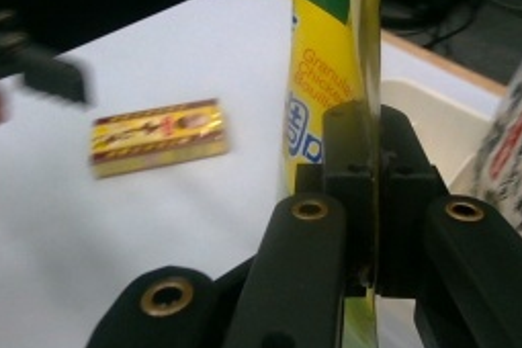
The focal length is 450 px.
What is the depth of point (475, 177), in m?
0.323
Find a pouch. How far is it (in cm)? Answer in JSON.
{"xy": [328, 9], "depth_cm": 10.5}
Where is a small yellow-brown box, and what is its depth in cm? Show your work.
Location: (160, 134)
Opposite edges: (90, 150), (225, 123)
Span in the image = √((225 - 90)² + (150 - 123)²) = 138 px
True span ≈ 12.3 cm
Depth = focal length × true span / span in the image = 450 × 12.3 / 138 = 40.1 cm
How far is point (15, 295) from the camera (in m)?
0.327
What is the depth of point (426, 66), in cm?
53.7
